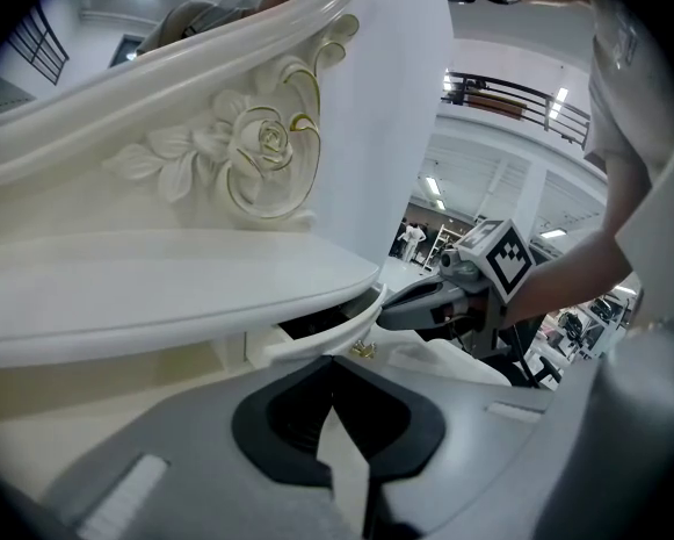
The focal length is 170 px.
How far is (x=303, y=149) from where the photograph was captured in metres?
0.19

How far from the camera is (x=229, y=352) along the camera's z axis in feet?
0.35

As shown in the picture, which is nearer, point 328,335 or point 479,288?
point 328,335

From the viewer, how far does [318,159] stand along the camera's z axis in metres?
0.21

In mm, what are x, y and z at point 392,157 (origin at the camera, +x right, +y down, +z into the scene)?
(146, -292, 399)

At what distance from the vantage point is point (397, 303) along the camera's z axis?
212 millimetres

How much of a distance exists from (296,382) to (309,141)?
242 millimetres

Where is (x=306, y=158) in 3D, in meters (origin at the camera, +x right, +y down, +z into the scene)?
(-0.038, -0.143, 0.200)

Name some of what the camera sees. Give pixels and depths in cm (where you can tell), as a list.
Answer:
- carved rose (267, 152): 14.3 cm
- small gold handle (362, 350)

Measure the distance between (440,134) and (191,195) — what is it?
315.8 cm

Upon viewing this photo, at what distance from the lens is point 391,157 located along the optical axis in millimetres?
393

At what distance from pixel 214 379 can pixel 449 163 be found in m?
4.29

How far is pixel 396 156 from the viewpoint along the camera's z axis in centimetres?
41.1

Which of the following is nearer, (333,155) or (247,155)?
(247,155)

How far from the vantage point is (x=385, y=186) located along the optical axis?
0.44m

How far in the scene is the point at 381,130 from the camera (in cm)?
30.5

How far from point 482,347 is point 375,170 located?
384 millimetres

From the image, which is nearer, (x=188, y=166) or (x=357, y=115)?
(x=188, y=166)
